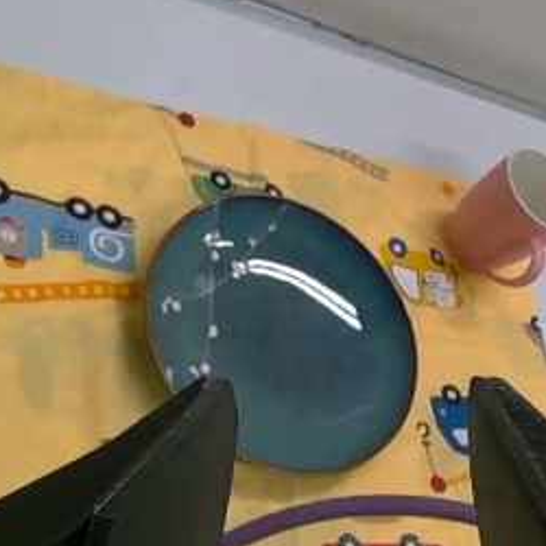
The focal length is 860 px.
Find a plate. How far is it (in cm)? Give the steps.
Location: (269, 298)
Opposite edges: (173, 225), (391, 437)
Size in pixels = √((391 - 173)² + (437 - 225)²) = 304 px
True size ≈ 21.2 cm
Distance from the camera = focal length × true size / size in pixels = 860 × 21.2 / 304 = 60.0 cm
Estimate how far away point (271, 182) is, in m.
0.684
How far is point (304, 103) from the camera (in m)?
0.746
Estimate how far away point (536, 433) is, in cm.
11.1
